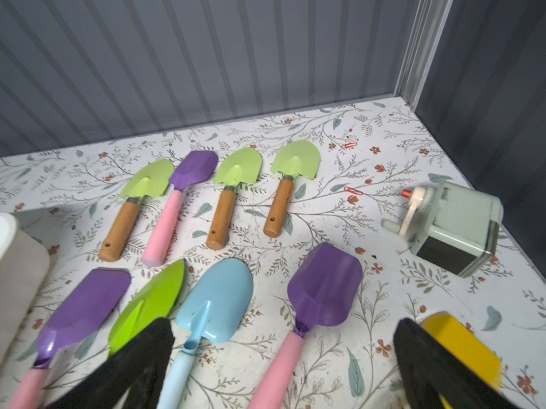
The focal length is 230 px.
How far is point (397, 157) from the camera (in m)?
0.37
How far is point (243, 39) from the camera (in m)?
0.39
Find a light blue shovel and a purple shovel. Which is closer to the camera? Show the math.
Light blue shovel: pixel (210, 314), depth ≈ 23.9 cm
Purple shovel: pixel (194, 171), depth ≈ 36.1 cm
Compare the depths: 23.9 < 36.1
Closer to the camera: light blue shovel
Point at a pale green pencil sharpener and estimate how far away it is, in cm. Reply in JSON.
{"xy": [453, 239], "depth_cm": 22.4}
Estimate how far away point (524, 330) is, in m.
0.22
